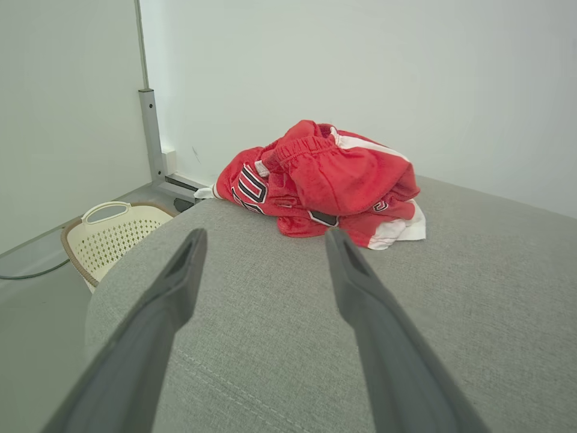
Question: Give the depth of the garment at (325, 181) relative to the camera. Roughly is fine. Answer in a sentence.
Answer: Relative to the camera, the garment at (325, 181) sits at a depth of 28 centimeters.

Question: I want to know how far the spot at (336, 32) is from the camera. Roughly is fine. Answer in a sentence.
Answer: In camera coordinates, the spot at (336, 32) has a depth of 67 centimeters.

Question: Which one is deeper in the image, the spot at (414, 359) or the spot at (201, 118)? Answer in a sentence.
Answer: Of the spot at (201, 118) and the spot at (414, 359), the one sitting further away is the spot at (201, 118).

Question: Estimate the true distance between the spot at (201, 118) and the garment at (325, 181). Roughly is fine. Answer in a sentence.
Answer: Taking depth into account, the spot at (201, 118) and the garment at (325, 181) are 77 centimeters apart.

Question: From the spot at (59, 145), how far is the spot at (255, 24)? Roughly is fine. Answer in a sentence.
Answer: Between the spot at (59, 145) and the spot at (255, 24), the distance is 58 centimeters.

